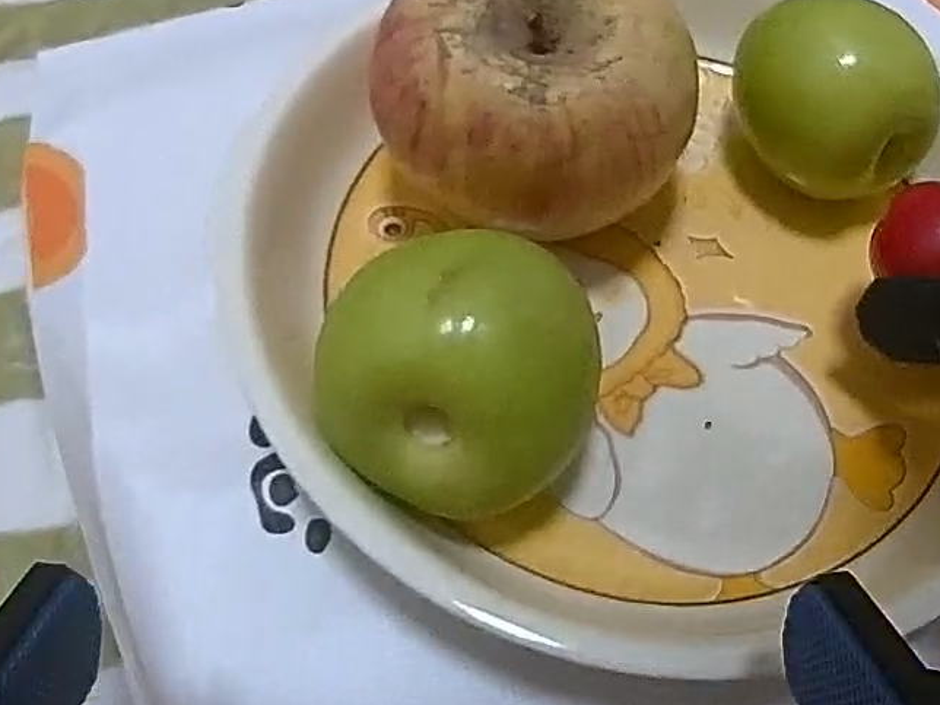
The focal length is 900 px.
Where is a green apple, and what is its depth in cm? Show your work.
Position in the image: (454, 361)
Endpoints: (457, 231), (457, 520)
Apparent span = 520 - 231 = 289 px
Actual span ≈ 5.1 cm
Distance = focal length · actual span / apparent span = 900 · 5.1 / 289 = 15.9 cm
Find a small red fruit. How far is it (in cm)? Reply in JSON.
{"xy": [933, 228], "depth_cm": 16.5}
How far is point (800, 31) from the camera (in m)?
0.191
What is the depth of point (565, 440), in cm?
16.0
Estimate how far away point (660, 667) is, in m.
0.135
